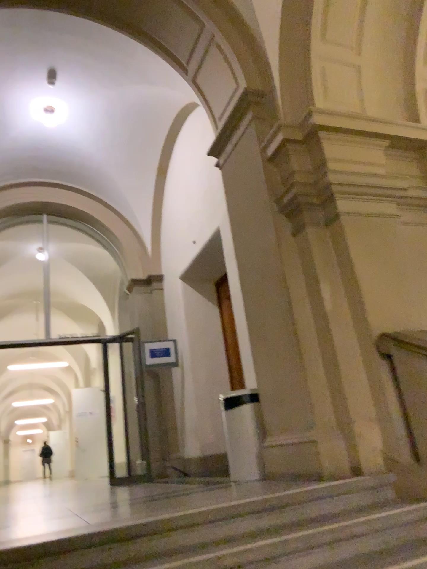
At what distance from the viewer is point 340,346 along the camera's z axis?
3.21 m

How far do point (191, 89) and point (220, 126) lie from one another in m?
0.64

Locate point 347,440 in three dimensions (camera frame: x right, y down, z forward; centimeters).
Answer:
(86, 103, 303)

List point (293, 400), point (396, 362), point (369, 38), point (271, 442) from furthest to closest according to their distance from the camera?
point (369, 38) > point (271, 442) > point (293, 400) > point (396, 362)

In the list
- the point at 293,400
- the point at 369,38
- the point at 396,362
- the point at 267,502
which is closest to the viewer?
the point at 267,502

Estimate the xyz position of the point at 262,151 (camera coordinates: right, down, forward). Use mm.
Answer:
(409, -1042, 3875)

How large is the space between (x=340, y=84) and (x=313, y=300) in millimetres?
1848

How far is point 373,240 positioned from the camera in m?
3.43

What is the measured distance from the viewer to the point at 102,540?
7.56 feet

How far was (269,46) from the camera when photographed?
3955 mm

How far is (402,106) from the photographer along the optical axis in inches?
167

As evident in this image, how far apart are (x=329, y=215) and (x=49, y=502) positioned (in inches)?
106

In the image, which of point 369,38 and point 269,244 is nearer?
point 269,244

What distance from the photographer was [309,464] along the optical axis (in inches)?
123

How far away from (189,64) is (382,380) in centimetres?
345

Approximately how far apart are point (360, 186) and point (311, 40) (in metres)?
1.28

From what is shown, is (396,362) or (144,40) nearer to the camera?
(396,362)

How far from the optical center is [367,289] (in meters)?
3.25

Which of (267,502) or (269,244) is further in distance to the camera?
(269,244)

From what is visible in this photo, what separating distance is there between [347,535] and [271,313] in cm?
165

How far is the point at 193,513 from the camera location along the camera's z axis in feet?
7.88

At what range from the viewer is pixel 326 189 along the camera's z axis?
3.48 metres

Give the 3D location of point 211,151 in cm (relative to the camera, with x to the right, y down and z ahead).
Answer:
(-1, -124, 462)
